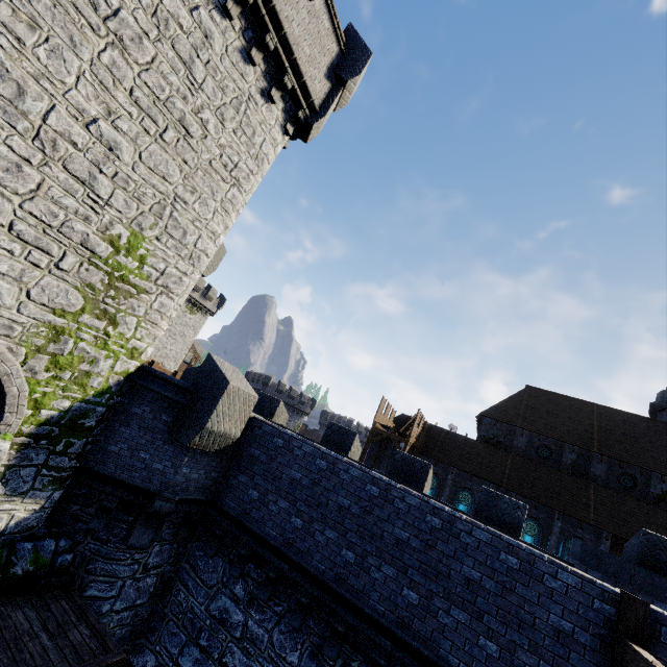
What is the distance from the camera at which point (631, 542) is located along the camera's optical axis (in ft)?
31.4

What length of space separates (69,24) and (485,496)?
15.0 m

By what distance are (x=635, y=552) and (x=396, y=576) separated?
728cm

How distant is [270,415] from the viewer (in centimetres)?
1516

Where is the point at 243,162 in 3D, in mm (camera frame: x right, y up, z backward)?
(-2536, 4823, -9383)

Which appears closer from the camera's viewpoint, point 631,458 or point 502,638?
point 502,638

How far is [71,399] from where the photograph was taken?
7.11m

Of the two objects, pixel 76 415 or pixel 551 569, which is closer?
pixel 551 569

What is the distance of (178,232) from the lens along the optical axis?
27.1ft

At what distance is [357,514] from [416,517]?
1.37 metres

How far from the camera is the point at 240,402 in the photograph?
8883 millimetres

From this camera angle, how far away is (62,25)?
5.68m

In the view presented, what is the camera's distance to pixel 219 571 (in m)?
9.05

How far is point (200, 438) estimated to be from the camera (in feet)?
26.8

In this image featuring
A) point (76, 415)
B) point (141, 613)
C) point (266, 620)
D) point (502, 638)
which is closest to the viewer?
point (502, 638)

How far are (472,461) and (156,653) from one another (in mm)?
27443

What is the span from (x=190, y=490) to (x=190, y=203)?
7.40 m

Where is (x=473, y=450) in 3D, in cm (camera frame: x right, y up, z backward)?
(1296, -1084, -3084)

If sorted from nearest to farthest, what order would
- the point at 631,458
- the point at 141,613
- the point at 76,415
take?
the point at 76,415 → the point at 141,613 → the point at 631,458

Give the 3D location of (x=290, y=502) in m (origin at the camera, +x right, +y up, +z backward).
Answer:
(-1.12, -4.40, -8.67)

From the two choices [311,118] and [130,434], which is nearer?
[130,434]

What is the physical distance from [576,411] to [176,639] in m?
36.9

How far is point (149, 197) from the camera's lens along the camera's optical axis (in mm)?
7504
